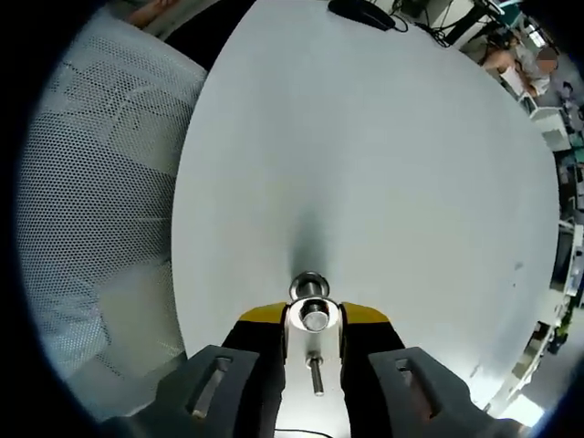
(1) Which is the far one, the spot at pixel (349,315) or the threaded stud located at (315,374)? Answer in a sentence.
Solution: In this photo, of the spot at pixel (349,315) and the threaded stud located at (315,374), the more distant one is the threaded stud located at (315,374).
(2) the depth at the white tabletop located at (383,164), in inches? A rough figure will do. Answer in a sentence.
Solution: The white tabletop located at (383,164) appears at a camera distance of 7 inches.
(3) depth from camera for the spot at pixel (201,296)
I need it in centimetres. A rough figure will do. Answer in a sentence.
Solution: The spot at pixel (201,296) has a depth from the camera of 18 centimetres.
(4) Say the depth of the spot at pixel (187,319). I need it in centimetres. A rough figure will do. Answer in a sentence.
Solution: The distance from the camera to the spot at pixel (187,319) is 18 centimetres.
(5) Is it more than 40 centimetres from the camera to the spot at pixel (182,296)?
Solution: no
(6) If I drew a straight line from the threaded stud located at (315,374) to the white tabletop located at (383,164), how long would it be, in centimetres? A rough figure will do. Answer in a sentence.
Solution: The threaded stud located at (315,374) and the white tabletop located at (383,164) sit about 23 centimetres from each other.
